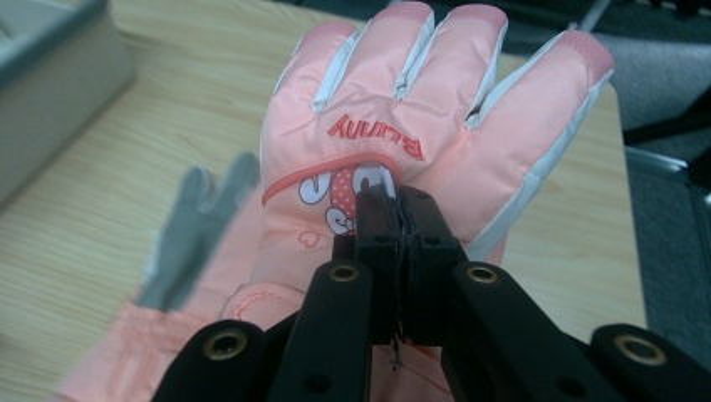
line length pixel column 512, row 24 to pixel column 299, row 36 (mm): 1420
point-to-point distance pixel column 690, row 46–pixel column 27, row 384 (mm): 2164
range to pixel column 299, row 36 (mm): 438
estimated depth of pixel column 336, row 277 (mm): 72
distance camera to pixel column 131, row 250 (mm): 278
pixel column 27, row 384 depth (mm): 226
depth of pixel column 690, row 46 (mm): 1495
